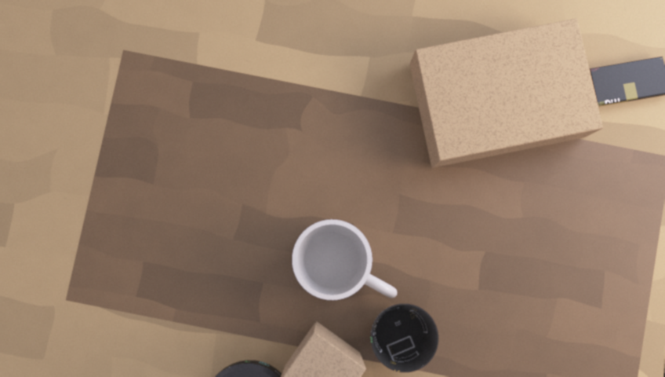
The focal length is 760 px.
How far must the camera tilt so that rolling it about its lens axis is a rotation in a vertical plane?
84°.
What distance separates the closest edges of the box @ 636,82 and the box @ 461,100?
1.5 centimeters.
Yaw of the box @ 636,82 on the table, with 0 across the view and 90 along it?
10°.
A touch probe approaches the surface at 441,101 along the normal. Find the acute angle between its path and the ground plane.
90°.
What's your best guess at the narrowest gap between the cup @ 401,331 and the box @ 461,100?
13.2 centimeters.
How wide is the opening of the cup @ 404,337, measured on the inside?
5.8 centimeters.
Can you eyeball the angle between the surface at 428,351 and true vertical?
6°.
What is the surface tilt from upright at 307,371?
90°.
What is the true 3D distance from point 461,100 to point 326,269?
20.4 centimeters.
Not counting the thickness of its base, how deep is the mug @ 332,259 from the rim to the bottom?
5.3 centimeters.
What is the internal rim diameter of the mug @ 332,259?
6.3 centimeters.
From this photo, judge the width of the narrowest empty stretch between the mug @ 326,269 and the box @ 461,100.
9.8 centimeters.
